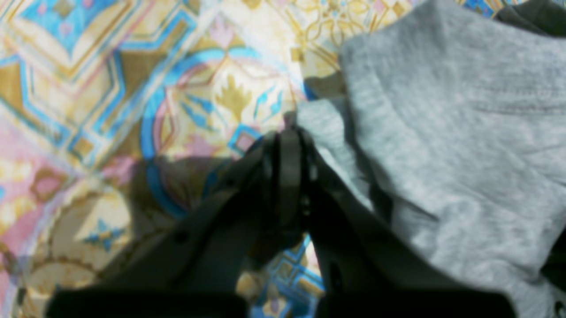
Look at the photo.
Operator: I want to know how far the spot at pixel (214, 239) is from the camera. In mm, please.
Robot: Maybe 66 millimeters.
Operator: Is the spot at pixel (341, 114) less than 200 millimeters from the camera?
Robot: Yes.
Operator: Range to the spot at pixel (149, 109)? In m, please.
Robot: That's 0.103 meters.
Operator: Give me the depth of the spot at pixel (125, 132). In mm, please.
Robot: The spot at pixel (125, 132) sits about 100 millimeters away.
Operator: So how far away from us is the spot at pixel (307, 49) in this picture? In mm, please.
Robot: Its depth is about 126 millimeters.
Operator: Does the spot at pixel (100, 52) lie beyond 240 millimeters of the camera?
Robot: No.
